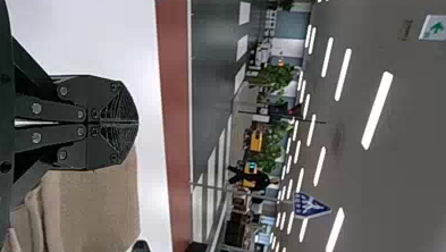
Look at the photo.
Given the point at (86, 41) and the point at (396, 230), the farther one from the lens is the point at (396, 230).
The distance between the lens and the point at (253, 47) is 32.3 ft.
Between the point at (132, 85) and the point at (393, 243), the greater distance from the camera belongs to the point at (393, 243).
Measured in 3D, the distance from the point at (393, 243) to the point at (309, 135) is 21.6 ft.
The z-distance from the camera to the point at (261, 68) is 31.0 ft.
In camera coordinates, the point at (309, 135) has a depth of 30.9 ft.
